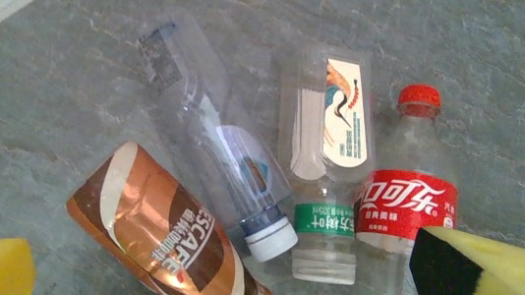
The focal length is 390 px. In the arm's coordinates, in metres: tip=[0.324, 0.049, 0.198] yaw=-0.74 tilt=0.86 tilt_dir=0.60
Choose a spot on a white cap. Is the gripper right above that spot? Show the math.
White cap: pixel (271, 241)
Spot straight below the gripper: (163, 253)
Gap right in the picture ≈ 0.068 m
Gap up in the picture ≈ 0.007 m
Picture right, in the arm's axes = (cos(yaw), sin(yaw)) = (cos(-0.74), sin(-0.74)) = (0.738, -0.674)
Picture up, in the arm's axes = (-sin(yaw), cos(yaw)) = (0.674, 0.738)
Move = gap right × picture right + gap up × picture up = 0.068 × (0.738, -0.674) + 0.007 × (0.674, 0.738) = (0.055, -0.041) m
Target = tip + move = (0.324, 0.049) + (0.055, -0.041) = (0.379, 0.008) m
Length of the move = √(0.055² + (-0.041)²) = 0.069 m
Lined up (within 0.02 m)? 0.069 ≥ 0.02, so no
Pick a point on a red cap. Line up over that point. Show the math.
Red cap: pixel (420, 96)
Spot straight below the gripper: (163, 253)
Gap right in the picture ≈ 0.198 m
Gap up in the picture ≈ 0.114 m
Picture right, in the arm's axes = (cos(yaw), sin(yaw)) = (cos(-0.74), sin(-0.74)) = (0.738, -0.674)
Picture up, in the arm's axes = (-sin(yaw), cos(yaw)) = (0.674, 0.738)
Move = gap right × picture right + gap up × picture up = 0.198 × (0.738, -0.674) + 0.114 × (0.674, 0.738) = (0.223, -0.049) m
Target = tip + move = (0.324, 0.049) + (0.223, -0.049) = (0.547, 0.000) m
Length of the move = √(0.223² + (-0.049)²) = 0.228 m
Lined up before moving (within 0.02 m)? 0.228 ≥ 0.02, so no
